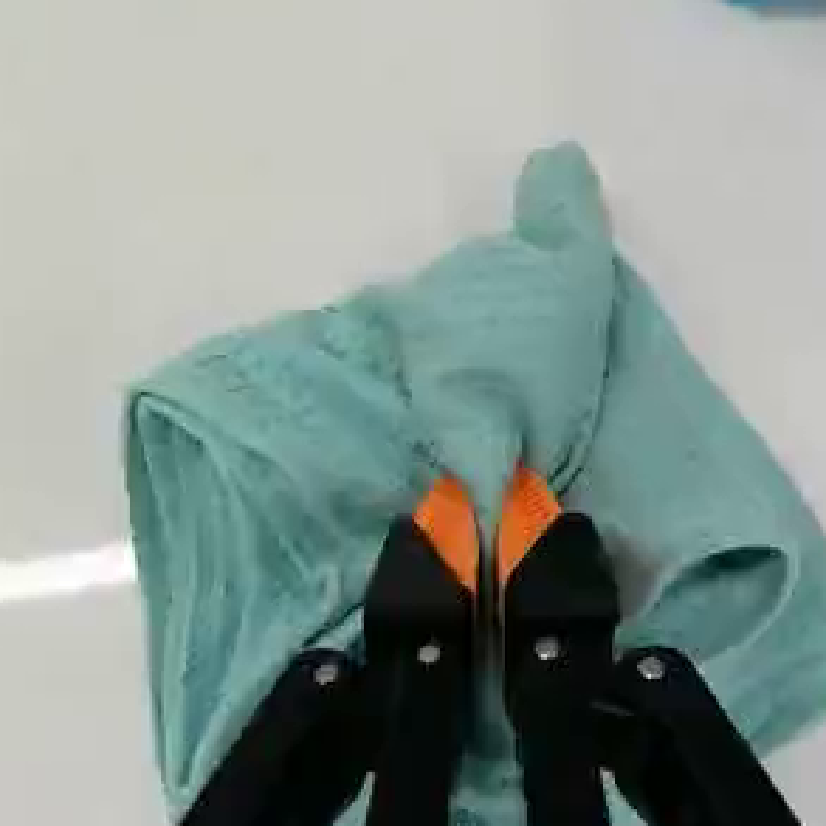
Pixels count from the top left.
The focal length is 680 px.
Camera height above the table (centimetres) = 20.9
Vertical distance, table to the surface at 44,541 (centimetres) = 0.0
